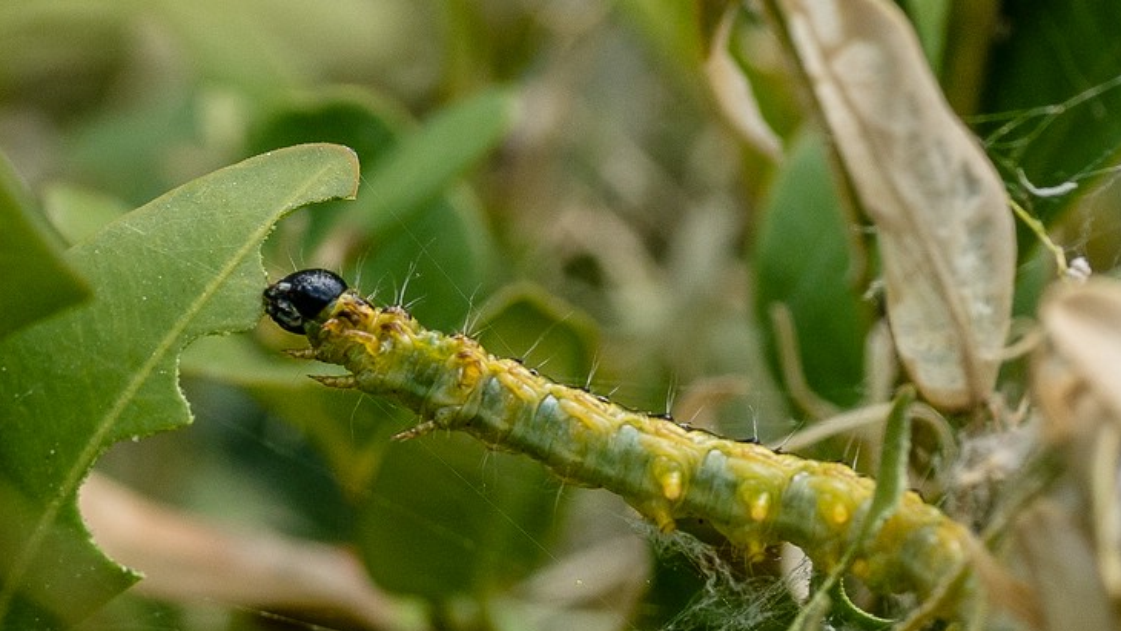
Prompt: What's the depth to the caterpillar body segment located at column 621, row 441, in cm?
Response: 8.6

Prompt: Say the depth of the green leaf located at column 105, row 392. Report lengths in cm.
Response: 7.3

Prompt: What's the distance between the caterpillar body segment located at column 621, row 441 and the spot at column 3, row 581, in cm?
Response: 2.4

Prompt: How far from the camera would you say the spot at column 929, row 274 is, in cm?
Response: 7.6

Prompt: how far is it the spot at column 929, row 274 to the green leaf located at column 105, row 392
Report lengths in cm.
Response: 2.8

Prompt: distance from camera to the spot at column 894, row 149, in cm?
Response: 7.7

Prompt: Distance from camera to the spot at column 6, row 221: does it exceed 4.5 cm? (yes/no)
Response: Yes

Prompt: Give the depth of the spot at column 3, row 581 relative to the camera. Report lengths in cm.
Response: 7.4

